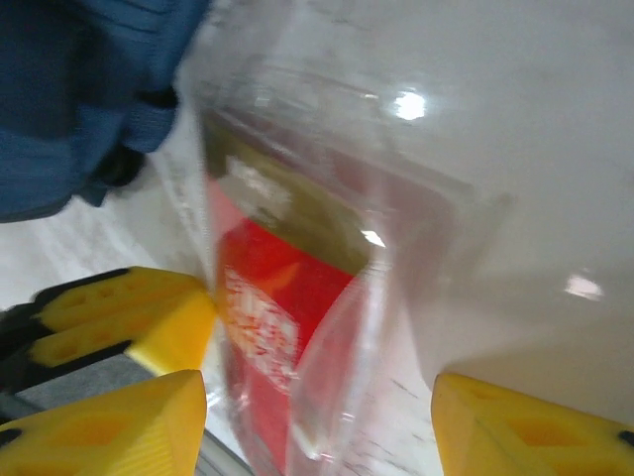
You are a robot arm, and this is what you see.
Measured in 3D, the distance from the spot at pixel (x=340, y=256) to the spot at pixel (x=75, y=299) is 13 centimetres.
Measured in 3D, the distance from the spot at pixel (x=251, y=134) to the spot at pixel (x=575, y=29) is 8 centimetres.
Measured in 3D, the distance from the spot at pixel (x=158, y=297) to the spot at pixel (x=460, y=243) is 13 centimetres.
